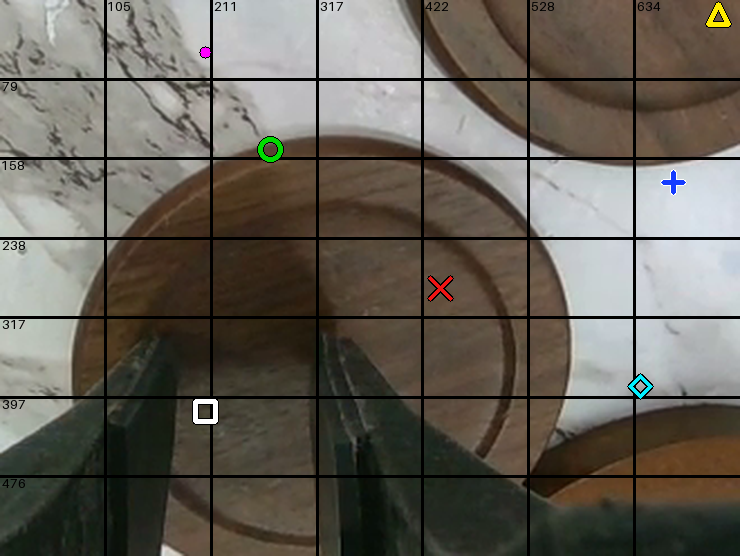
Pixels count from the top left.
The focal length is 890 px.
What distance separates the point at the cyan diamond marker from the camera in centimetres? Around 18.1 centimeters.
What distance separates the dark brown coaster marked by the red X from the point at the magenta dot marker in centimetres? That's roughly 5.6 centimeters.
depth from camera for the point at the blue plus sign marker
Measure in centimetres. Around 16.4 centimeters.
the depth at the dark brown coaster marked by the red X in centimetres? Roughly 15.5 centimeters from the viewpoint.
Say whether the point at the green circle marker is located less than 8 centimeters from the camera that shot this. no
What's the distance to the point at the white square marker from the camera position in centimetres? 15.7 centimeters or so.
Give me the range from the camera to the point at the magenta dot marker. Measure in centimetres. 13.8 centimeters from the camera.
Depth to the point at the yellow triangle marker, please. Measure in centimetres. It's about 14.7 centimeters away.
